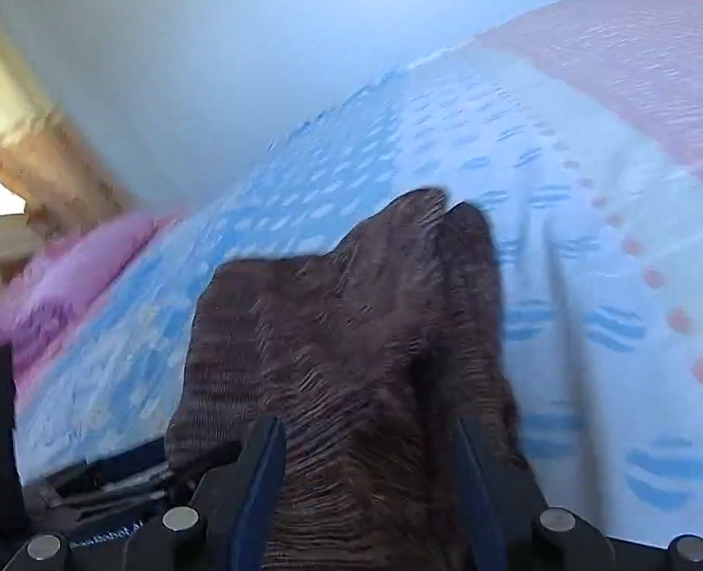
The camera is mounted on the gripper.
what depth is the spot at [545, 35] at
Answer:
72.9 cm
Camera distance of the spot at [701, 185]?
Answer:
21.6 cm
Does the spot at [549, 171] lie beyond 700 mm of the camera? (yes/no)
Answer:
No
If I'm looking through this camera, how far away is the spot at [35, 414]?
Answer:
63.7 cm
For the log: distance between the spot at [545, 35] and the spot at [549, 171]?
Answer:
58.5 cm
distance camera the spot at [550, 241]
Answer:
26.2 cm
